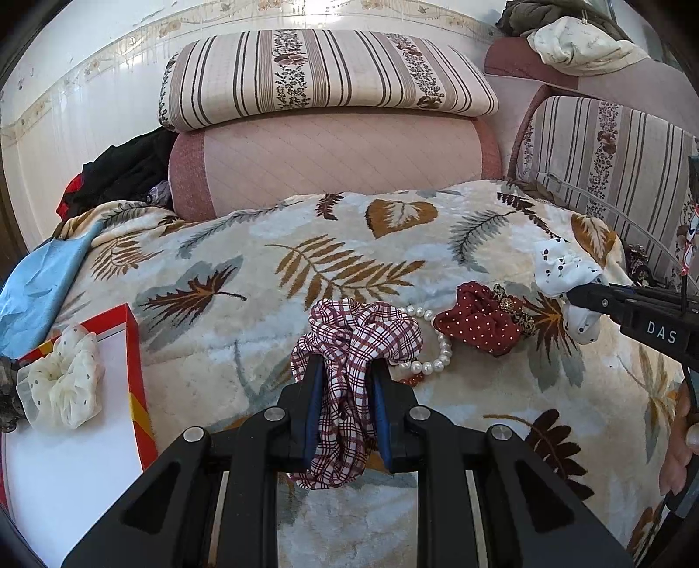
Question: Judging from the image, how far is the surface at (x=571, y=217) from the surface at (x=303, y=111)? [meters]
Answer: The distance is about 0.571 m.

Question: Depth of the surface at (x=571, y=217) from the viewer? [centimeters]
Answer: 38.4 cm.

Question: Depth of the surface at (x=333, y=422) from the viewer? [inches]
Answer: Looks like 3.8 in.

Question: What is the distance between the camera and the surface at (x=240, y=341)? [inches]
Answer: Roughly 8.4 in from the viewpoint.

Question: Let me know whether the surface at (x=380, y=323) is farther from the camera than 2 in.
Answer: yes

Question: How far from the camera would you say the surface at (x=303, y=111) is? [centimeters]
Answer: The surface at (x=303, y=111) sits about 43.1 cm away.

